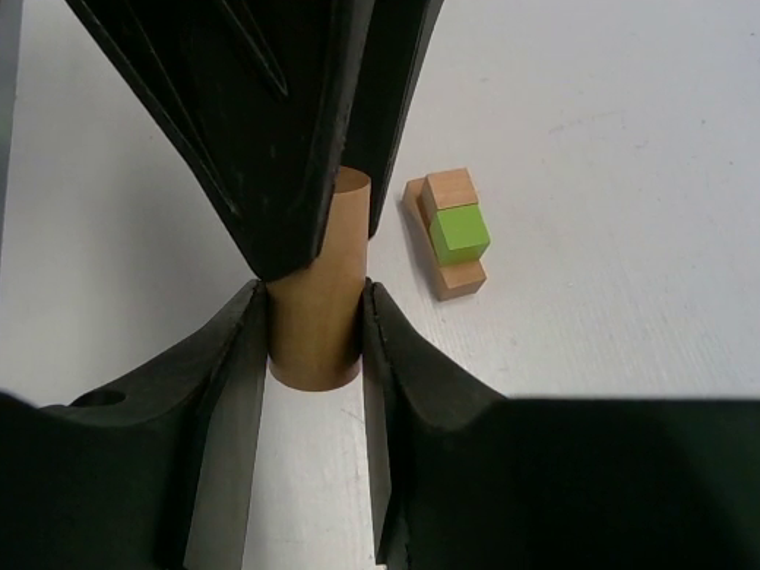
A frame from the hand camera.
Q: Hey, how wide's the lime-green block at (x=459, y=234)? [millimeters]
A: 32 mm
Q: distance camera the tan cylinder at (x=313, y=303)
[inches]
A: 5.1 in
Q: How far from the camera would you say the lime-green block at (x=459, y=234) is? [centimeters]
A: 32.0 cm
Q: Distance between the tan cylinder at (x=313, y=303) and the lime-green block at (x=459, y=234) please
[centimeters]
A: 20.4 cm
